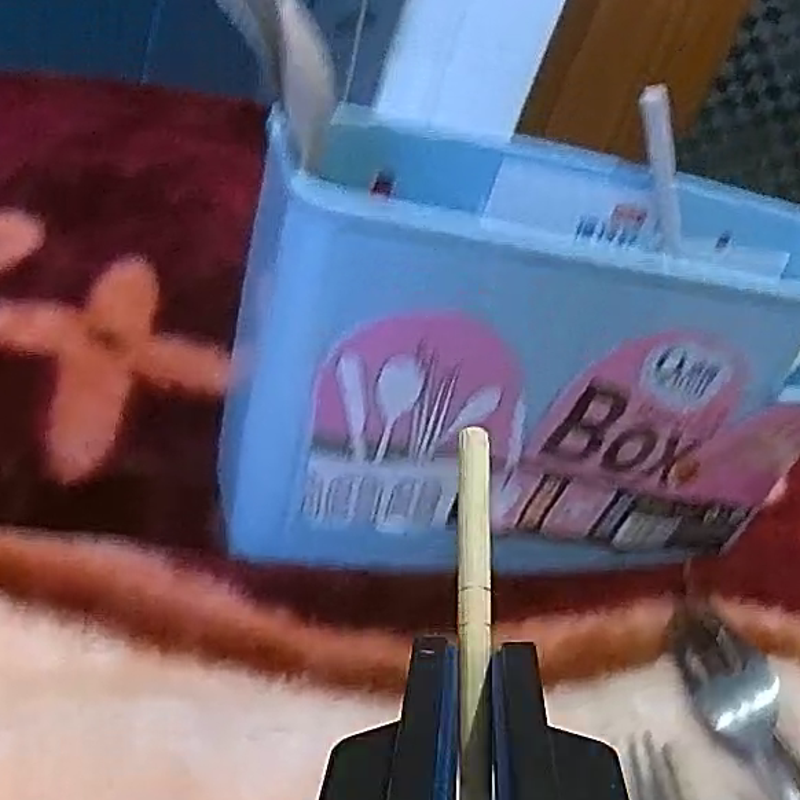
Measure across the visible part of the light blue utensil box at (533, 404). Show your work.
Physical size: about 12.8 cm
Endpoints: (509, 572), (571, 149)
Size in the image = sqrt((571 - 509)^2 + (572 - 149)^2) = 428 px
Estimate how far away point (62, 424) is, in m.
0.239
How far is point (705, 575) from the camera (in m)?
0.288
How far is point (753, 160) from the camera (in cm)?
142.1
